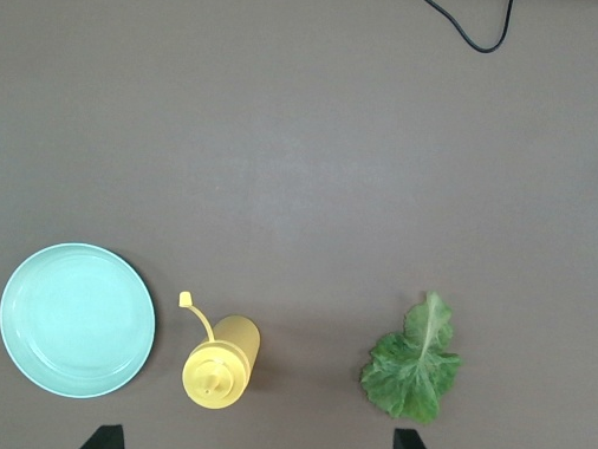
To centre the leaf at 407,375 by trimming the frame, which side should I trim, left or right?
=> left
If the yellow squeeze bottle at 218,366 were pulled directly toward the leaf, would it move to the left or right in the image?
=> right
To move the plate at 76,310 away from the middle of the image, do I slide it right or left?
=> left
